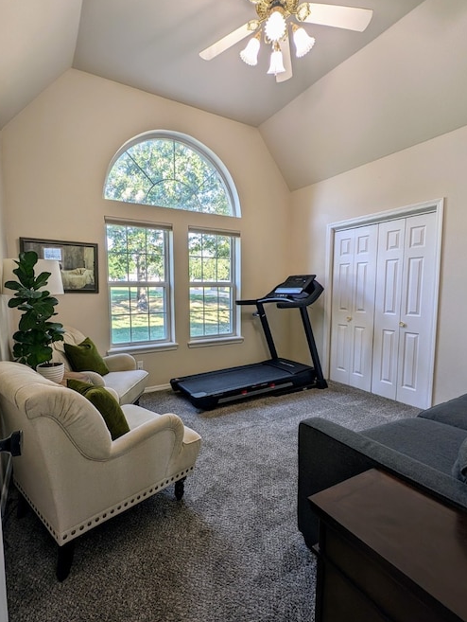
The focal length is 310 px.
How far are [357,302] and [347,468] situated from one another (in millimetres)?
3156

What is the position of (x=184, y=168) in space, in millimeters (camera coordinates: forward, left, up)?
(4052, 666, 1895)

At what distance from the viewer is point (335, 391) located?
13.2 feet

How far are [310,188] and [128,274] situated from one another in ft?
9.53

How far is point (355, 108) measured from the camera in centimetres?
350

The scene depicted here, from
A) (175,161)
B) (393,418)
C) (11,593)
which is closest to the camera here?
(11,593)

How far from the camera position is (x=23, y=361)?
7.13 ft

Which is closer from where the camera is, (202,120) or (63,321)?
(63,321)

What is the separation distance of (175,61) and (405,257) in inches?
127

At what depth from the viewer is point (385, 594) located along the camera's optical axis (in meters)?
0.79

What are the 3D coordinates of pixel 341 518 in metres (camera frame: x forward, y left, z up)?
(0.87, -0.29, -0.57)

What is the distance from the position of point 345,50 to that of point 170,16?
170 cm

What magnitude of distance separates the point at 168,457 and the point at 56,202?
2.87 metres

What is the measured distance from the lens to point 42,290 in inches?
109

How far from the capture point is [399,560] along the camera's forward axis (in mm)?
741

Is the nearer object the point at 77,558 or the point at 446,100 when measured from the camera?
the point at 77,558

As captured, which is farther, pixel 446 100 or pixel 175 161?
pixel 175 161

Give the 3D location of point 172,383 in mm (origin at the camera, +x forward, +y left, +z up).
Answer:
(3715, 765, -889)

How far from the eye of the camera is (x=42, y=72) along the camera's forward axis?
264 cm

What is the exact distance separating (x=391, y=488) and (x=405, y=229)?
331 centimetres

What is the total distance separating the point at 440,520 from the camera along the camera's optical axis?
0.89m

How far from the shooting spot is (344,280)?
4.28 meters

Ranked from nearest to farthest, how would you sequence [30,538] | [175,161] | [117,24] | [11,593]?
[11,593] → [30,538] → [117,24] → [175,161]
